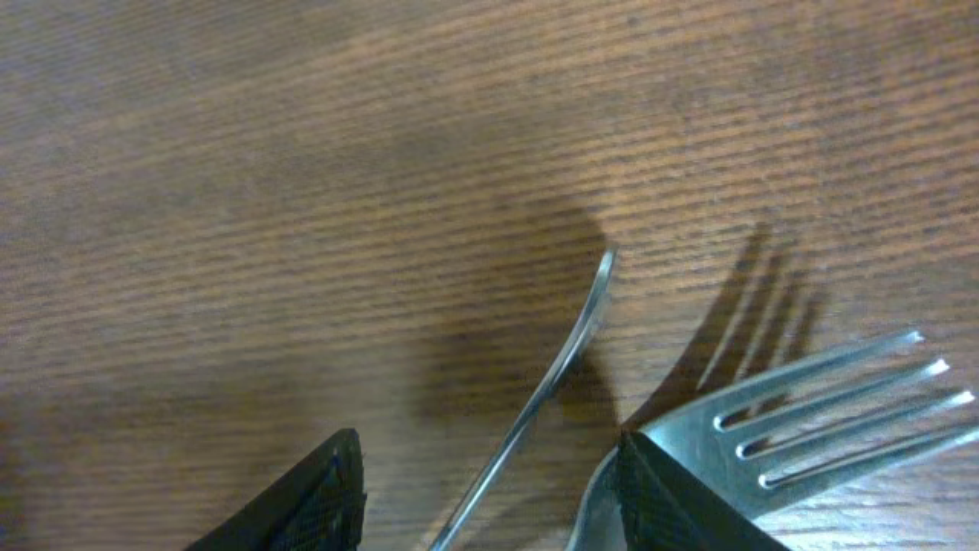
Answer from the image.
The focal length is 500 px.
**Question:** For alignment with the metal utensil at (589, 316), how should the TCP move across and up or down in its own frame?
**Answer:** 2.1 cm right and 2.1 cm up

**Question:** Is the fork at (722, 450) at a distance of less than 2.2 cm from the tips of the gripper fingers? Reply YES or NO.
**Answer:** NO

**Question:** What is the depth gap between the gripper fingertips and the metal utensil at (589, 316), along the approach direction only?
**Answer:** 1.7 cm

